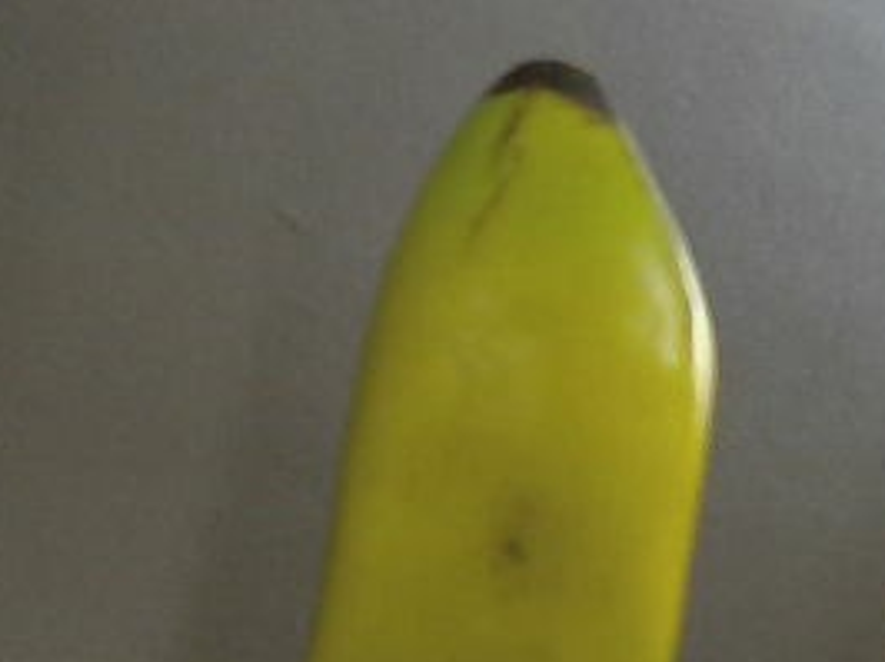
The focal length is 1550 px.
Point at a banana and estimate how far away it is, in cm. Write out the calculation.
Position in the image: (533, 394)
Opposite edges: (337, 523), (684, 598)
Apparent size = sqrt((684 - 337)^2 + (598 - 523)^2) = 355 px
True size: about 3.1 cm
Depth = focal length * true size / apparent size = 1550 * 3.1 / 355 = 13.5 cm
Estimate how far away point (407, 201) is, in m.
0.36
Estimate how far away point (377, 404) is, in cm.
13.4
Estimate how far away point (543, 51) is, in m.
0.38
